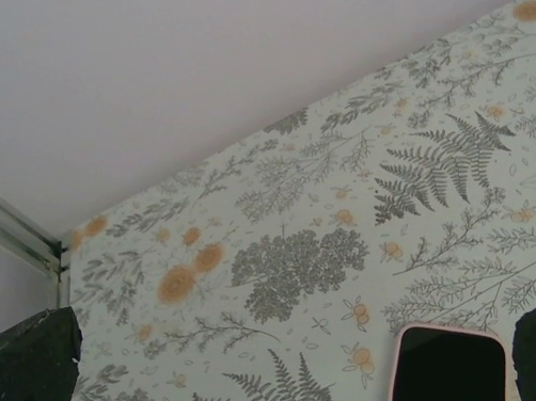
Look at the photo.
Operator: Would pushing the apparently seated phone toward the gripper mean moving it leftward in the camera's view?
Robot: yes
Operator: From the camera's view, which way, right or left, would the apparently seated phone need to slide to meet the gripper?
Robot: left
